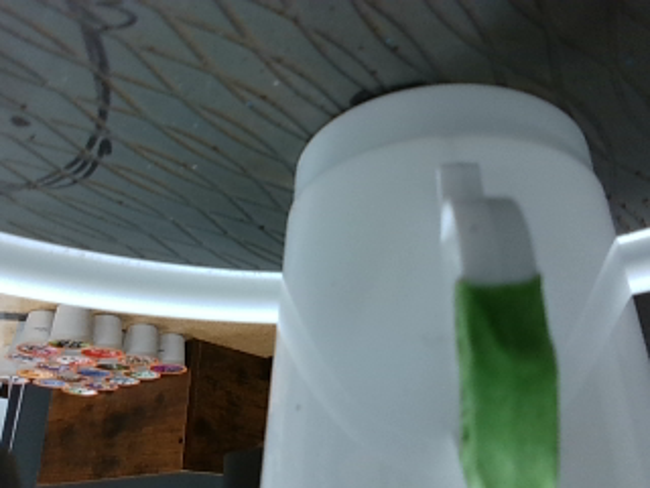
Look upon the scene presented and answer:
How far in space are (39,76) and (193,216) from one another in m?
0.05

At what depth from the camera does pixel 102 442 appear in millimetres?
909

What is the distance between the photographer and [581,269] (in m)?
0.10

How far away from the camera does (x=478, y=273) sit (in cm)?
6.1

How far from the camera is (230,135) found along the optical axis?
5.03 inches

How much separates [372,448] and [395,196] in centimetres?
4.1

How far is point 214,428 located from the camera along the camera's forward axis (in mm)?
842

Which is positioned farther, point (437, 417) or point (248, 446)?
point (248, 446)

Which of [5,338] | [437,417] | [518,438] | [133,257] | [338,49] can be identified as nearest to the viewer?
[518,438]

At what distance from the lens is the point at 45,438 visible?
1.01 metres

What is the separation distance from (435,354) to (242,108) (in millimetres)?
61

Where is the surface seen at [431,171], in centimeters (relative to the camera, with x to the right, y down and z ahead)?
(1.6, -1.2, 10.5)

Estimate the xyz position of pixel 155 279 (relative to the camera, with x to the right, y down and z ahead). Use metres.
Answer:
(-0.052, 0.011, 0.180)

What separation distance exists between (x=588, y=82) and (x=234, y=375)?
834mm

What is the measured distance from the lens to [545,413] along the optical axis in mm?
56

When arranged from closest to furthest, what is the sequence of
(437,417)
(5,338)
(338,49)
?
(437,417) → (338,49) → (5,338)

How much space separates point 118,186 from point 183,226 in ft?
0.07

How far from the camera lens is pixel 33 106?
0.12 meters

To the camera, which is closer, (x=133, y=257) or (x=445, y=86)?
(x=445, y=86)

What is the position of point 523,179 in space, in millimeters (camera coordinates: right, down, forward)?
(32, -11, 106)

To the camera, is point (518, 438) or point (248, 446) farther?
point (248, 446)

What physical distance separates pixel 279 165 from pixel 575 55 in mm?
63

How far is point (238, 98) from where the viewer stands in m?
0.12
